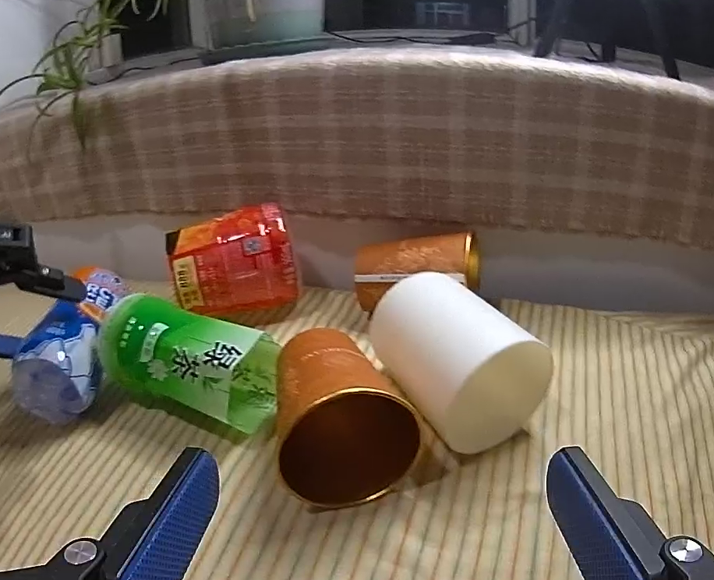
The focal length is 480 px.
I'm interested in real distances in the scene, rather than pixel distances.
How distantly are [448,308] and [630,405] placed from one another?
0.445ft

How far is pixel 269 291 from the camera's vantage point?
0.349m

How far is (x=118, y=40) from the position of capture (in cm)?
59.4

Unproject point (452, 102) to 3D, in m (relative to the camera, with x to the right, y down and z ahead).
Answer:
(0.067, -0.136, 0.322)

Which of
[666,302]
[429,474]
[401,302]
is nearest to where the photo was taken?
[429,474]

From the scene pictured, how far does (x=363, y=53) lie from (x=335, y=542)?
339 millimetres

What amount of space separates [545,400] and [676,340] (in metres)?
0.129

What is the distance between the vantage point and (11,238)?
0.717 feet

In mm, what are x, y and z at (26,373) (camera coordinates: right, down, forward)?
(-215, 49, 253)

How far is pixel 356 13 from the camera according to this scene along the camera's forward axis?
38.89 inches

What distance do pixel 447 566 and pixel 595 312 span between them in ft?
0.783

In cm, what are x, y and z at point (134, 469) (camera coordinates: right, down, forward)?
(-13.4, 10.4, 24.9)

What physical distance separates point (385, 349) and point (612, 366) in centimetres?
15.9

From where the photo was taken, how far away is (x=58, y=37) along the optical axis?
1.775 feet

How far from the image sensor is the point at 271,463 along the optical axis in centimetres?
25.3

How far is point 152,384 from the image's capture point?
10.57 inches

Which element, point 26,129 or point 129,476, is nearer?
point 129,476

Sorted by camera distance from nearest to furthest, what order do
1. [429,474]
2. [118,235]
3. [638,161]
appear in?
1. [429,474]
2. [638,161]
3. [118,235]

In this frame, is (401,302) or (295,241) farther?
(295,241)

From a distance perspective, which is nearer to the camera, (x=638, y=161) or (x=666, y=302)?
(x=638, y=161)

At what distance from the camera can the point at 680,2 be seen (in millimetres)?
744

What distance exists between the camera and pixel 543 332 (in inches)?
13.22

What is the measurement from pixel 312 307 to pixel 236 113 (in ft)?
0.565
